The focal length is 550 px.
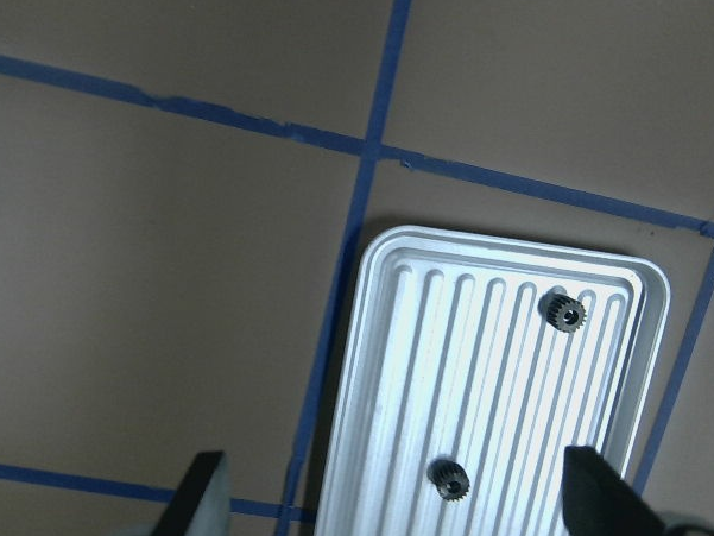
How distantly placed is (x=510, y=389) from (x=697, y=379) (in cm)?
13.3

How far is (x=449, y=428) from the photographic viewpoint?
1.179 ft

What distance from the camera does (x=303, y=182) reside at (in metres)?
0.321

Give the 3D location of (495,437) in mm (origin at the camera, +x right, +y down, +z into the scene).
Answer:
(91, 111, 365)

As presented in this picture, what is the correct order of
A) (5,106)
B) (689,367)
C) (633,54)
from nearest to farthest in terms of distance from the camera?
(5,106), (633,54), (689,367)

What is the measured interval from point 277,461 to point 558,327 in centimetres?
19.6

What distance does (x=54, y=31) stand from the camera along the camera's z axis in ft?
0.960

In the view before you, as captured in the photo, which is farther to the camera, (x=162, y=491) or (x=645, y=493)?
(x=645, y=493)

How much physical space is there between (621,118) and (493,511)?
10.53 inches

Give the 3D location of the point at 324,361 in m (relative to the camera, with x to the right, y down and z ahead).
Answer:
(-0.020, 0.058, 0.344)

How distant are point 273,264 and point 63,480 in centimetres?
18.9

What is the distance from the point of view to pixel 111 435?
1.110ft

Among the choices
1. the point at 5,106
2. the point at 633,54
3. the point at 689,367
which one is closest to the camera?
the point at 5,106

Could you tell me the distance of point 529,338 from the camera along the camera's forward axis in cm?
35.3

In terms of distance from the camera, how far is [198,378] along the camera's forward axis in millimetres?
337

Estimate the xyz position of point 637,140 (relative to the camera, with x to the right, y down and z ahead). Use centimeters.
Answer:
(17.2, -7.8, 34.0)

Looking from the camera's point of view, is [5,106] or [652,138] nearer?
[5,106]

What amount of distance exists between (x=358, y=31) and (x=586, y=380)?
261 mm

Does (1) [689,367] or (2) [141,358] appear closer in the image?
(2) [141,358]

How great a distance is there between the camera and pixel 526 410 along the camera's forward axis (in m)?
0.363

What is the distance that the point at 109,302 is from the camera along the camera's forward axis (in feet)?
1.060

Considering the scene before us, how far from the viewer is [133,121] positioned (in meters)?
0.306

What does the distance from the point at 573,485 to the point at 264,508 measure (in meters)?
0.266
